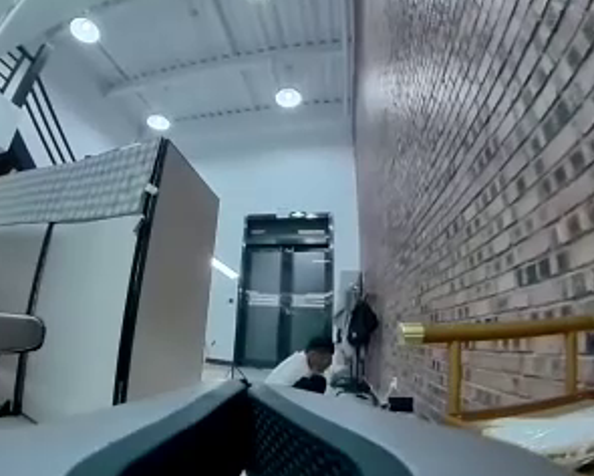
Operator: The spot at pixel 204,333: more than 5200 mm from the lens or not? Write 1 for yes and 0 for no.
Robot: 0
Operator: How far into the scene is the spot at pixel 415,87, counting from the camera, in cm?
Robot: The spot at pixel 415,87 sits about 170.3 cm away.
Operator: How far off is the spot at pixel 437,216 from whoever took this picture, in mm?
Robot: It's about 1527 mm away.
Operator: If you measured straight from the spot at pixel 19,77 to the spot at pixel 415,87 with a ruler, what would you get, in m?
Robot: They're about 4.847 m apart.
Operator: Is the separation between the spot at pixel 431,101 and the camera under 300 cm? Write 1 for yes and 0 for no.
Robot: 1
